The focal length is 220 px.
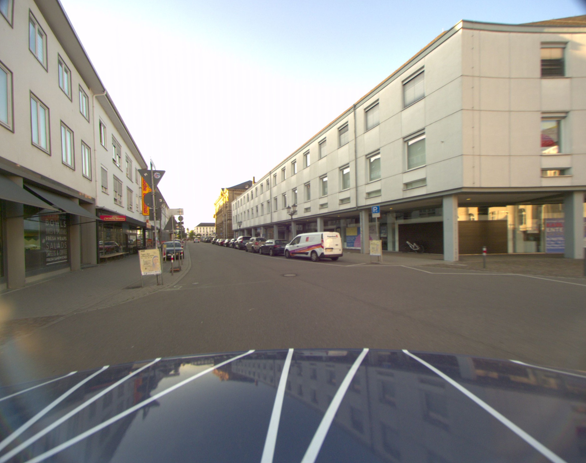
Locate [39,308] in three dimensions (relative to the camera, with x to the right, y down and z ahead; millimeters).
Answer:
(-6607, 2005, 5685)

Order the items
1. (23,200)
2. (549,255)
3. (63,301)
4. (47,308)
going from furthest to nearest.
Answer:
(549,255), (23,200), (63,301), (47,308)

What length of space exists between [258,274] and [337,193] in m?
12.5

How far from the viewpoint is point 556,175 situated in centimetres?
1169

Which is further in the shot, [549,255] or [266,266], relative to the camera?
[549,255]

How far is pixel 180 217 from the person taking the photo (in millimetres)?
15657

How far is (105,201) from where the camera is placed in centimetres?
1590

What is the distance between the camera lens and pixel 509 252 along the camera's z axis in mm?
14478

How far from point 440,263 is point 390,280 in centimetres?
605

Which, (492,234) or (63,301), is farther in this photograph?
(492,234)

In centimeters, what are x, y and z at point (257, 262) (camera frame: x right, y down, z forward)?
(-226, 201, 1410)

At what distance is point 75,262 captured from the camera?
37.8 feet

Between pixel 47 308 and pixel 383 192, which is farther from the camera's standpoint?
pixel 383 192

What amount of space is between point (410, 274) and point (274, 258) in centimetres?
1009

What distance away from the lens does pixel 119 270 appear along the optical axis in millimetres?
12484

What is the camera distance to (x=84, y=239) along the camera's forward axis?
523 inches

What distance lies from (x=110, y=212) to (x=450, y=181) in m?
21.0

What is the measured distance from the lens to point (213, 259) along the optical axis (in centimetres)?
1684

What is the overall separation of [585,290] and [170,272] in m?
14.5

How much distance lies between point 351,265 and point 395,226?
27.3 feet

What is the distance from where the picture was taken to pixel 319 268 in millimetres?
11051

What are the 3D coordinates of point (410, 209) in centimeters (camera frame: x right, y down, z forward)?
(866, -161, 1640)

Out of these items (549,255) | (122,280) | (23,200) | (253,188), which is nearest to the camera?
(23,200)
